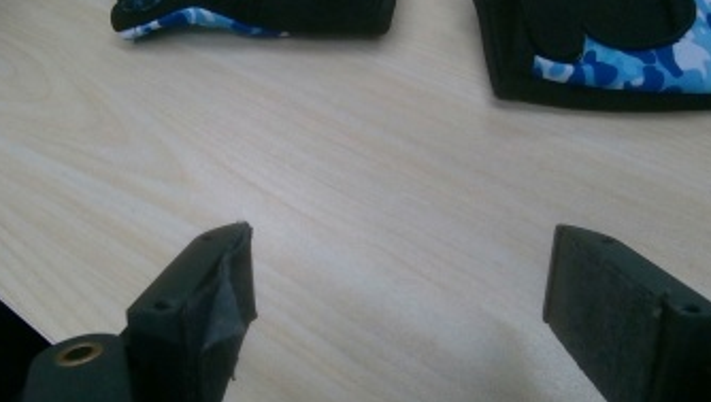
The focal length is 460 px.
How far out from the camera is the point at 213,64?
18.5cm

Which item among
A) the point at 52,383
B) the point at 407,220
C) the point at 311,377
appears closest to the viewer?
the point at 52,383

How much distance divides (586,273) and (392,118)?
96 millimetres

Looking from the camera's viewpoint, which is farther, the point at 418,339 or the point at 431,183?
the point at 431,183

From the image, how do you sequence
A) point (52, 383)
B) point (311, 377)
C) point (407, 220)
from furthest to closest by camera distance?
1. point (407, 220)
2. point (311, 377)
3. point (52, 383)

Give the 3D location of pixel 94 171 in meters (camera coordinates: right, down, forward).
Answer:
(-0.092, -0.010, 0.163)

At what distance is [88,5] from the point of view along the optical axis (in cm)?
21.2

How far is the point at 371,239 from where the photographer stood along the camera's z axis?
141 mm

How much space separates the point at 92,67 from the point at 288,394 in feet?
0.511

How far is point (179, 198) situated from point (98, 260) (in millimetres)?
31

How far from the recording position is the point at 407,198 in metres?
0.147

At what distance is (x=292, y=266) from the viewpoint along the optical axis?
5.45 inches

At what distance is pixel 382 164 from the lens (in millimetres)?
155

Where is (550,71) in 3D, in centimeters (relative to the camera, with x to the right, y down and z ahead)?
(6.4, -4.3, 15.4)

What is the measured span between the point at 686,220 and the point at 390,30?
12.3cm

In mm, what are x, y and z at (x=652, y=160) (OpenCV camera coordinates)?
(95, -13, 148)

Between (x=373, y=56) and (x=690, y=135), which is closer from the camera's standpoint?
(x=690, y=135)

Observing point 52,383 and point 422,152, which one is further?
point 422,152

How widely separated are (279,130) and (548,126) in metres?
0.092

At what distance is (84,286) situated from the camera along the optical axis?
14.1cm

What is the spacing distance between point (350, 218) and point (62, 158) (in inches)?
4.26

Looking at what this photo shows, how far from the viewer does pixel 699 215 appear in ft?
0.449

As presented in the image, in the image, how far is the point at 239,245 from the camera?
8.7cm
